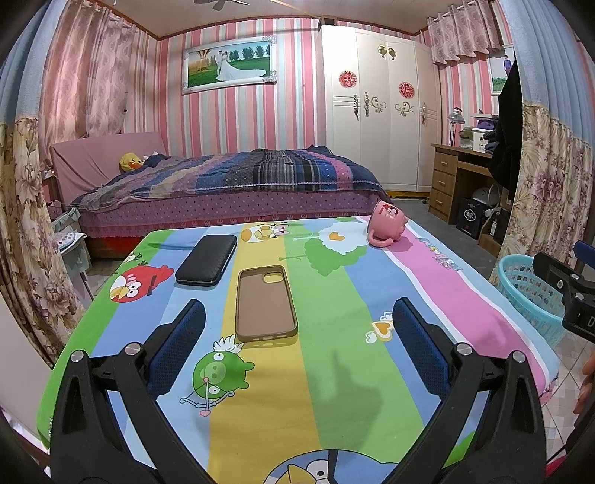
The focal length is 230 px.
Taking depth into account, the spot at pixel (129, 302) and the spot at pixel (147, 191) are 111.2 cm apart.
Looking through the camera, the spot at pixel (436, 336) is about 7.3 cm away.
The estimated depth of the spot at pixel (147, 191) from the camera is 113.4 cm.
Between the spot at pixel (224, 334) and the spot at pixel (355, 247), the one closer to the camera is the spot at pixel (224, 334).
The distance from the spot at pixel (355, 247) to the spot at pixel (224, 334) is 29.9 cm.
